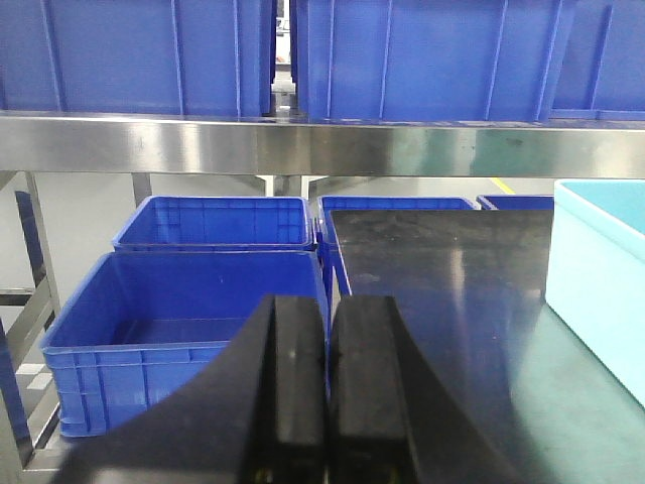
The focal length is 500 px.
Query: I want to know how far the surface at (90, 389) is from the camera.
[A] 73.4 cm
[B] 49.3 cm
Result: [A] 73.4 cm
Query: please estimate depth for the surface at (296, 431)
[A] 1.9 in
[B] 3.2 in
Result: [B] 3.2 in
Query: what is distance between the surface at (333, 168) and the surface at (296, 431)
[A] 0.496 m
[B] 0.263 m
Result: [A] 0.496 m
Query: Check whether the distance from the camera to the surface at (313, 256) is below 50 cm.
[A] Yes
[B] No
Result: [B] No
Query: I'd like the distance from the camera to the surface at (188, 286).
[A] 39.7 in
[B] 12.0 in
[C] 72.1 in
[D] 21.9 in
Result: [A] 39.7 in
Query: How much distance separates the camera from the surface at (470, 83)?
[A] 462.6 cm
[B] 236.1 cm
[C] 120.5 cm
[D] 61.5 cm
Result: [D] 61.5 cm
